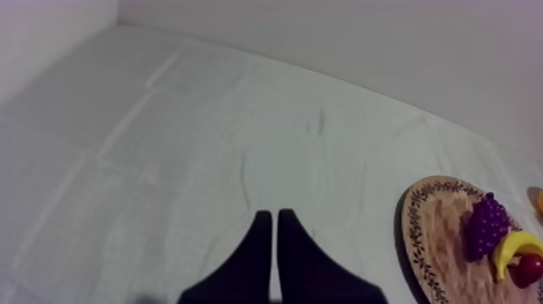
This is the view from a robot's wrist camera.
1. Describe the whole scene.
A pale surface fills most of the view, with light walls behind it and dark gripper fingers at the bottom. On the right is a patterned wooden board with purple grapes, a yellow banana and a small red fruit. Part of a yellow-orange object shows at the right edge.
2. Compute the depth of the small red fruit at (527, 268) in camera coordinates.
342 mm
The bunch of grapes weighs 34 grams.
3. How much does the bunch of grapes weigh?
34 grams
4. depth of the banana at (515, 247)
353 mm
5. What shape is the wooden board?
The wooden board is round.
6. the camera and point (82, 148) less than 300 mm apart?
No
